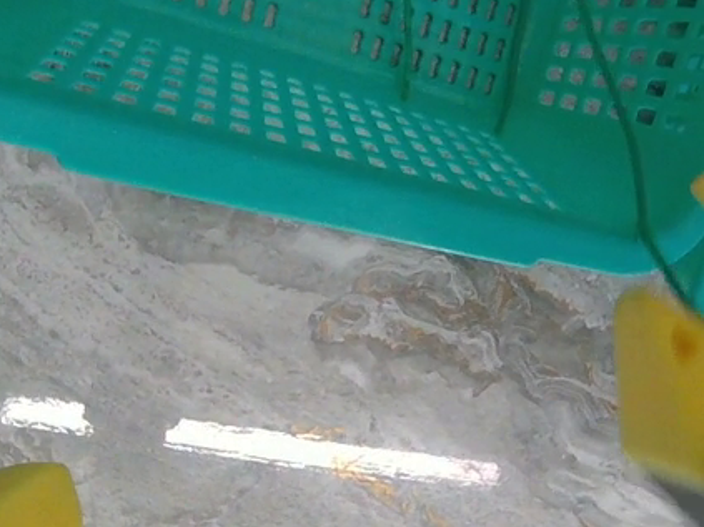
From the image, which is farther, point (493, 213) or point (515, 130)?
point (515, 130)

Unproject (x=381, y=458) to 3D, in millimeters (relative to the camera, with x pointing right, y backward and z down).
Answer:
(16, -337, 100)

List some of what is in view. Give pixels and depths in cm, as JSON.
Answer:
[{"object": "teal basket", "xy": [270, 180], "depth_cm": 17.8}]

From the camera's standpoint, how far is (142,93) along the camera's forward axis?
0.611ft

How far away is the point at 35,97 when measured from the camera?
0.529 feet

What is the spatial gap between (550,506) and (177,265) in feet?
0.826

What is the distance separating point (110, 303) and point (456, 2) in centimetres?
19.5

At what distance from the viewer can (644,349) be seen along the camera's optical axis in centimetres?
12.3

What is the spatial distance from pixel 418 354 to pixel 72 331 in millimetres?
158

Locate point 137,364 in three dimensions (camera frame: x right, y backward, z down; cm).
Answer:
(-9.4, -29.5, 4.5)

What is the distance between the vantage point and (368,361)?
12.56 inches

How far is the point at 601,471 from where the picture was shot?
37.4cm

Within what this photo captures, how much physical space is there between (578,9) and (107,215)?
21.5 cm

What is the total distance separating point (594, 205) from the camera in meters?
0.226

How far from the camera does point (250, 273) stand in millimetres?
293

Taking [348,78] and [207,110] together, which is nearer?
[207,110]

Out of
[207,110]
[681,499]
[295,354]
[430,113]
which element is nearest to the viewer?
[681,499]

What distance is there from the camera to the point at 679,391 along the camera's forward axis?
116mm
